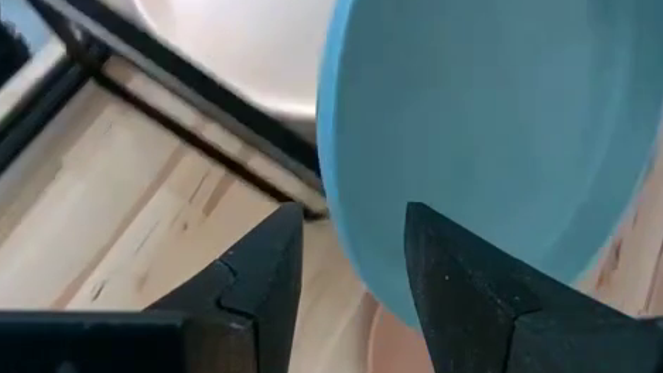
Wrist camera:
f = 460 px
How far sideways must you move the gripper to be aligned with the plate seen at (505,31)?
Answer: Right 6.3 cm.
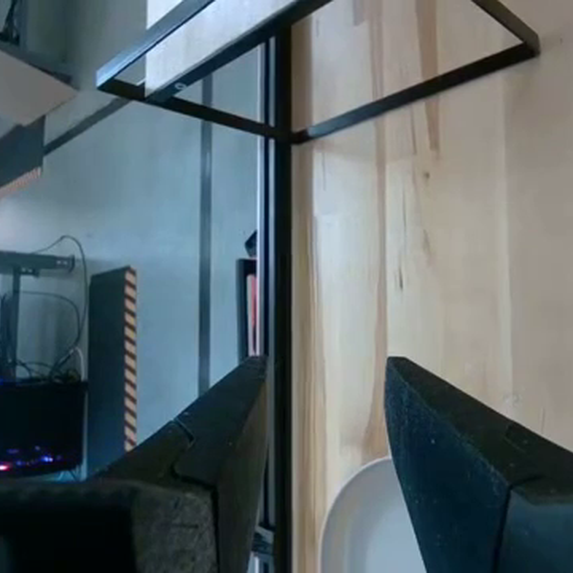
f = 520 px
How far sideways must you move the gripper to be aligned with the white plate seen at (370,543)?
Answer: Right 4.9 cm.
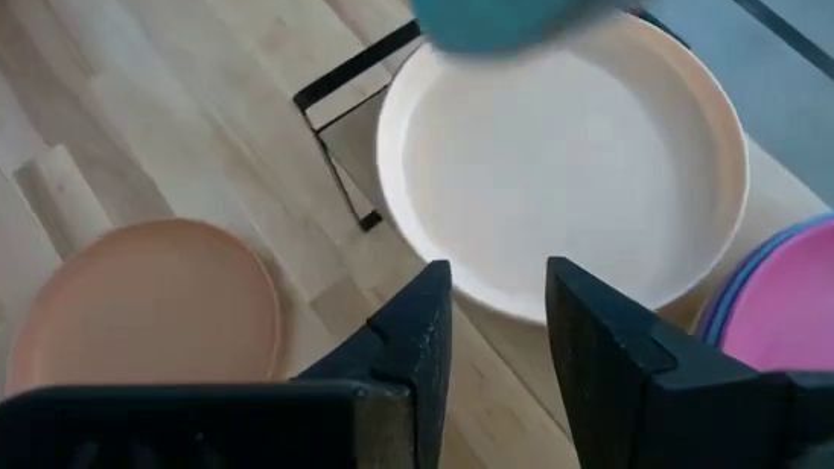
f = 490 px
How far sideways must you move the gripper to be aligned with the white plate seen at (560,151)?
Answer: Right 5.0 cm.
